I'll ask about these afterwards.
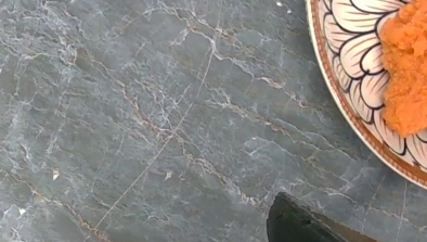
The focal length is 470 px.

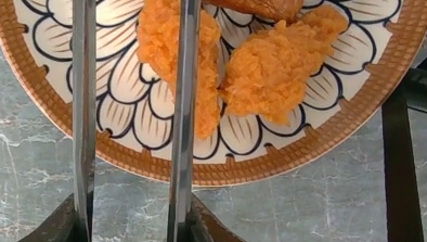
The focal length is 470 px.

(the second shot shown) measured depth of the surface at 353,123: 23.9 centimetres.
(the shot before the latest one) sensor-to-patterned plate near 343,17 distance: 26.9 centimetres.
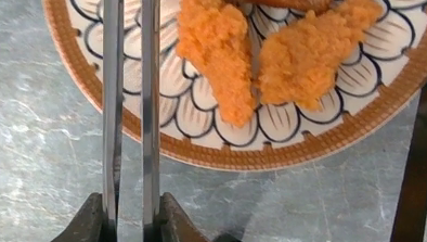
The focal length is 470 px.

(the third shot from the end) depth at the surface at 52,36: 22.6 centimetres.
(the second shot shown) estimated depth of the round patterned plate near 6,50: 19.8 centimetres.
